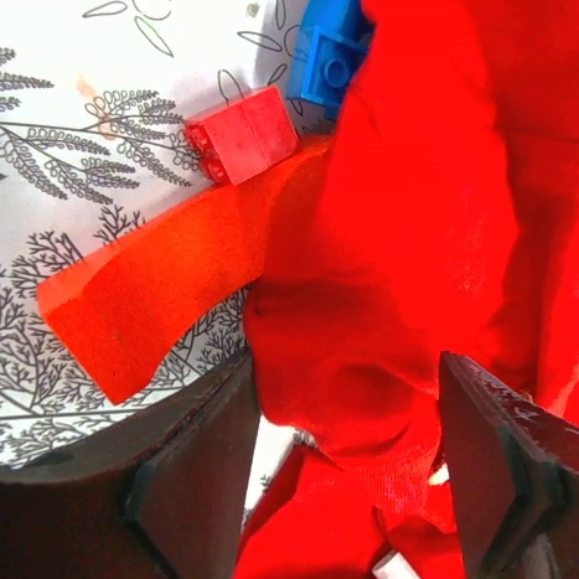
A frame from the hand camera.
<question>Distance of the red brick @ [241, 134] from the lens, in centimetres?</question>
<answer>The camera is 11.9cm from the red brick @ [241, 134].</answer>
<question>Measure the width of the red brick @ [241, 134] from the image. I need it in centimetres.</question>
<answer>roughly 2.2cm</answer>
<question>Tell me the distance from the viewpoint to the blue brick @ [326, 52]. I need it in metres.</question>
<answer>Around 0.122m.</answer>
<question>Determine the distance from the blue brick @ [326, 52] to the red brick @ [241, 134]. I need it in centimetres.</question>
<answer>About 2.8cm apart.</answer>
